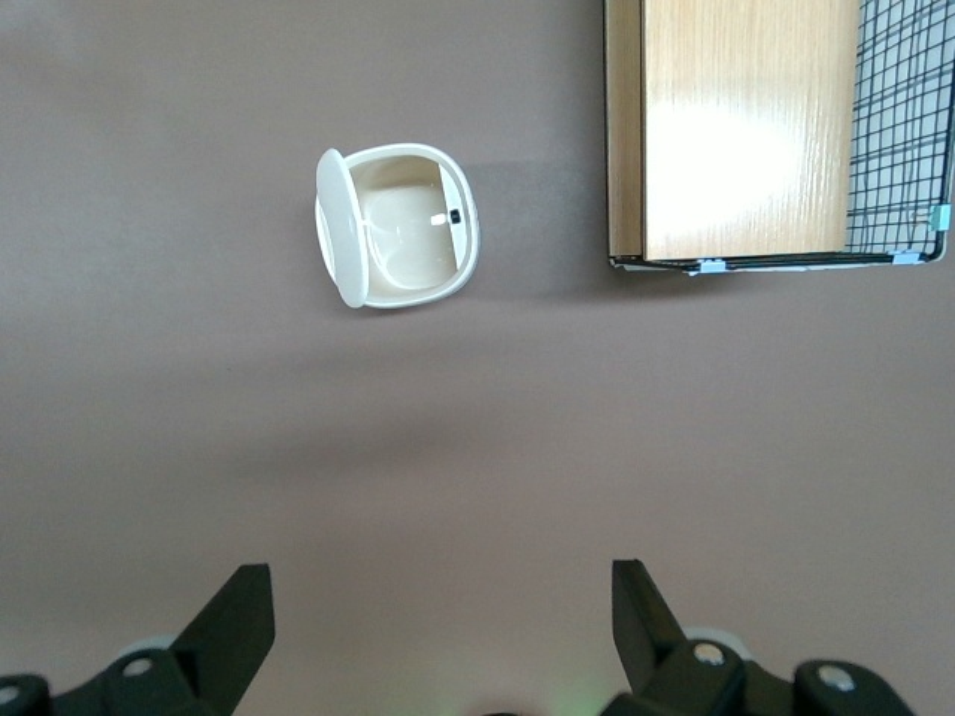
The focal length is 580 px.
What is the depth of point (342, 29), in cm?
57.4
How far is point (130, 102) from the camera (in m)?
0.59
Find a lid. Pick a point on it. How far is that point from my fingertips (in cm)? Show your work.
Where the fingertips would meet: at (447, 556), depth ≈ 15.5 cm
Lid: at (343, 257), depth ≈ 45.4 cm
Ahead = object depth - fingertip depth = 45.4 - 15.5 = 29.9 cm
Right of the fingertips ≈ -10.1 cm
Down from the fingertips ≈ -13.4 cm
Total distance = √(ahead² + right² + down²) = √(29.9² + (-10.1)² + (-13.4)²) = 34.3 cm
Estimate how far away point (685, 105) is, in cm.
42.4
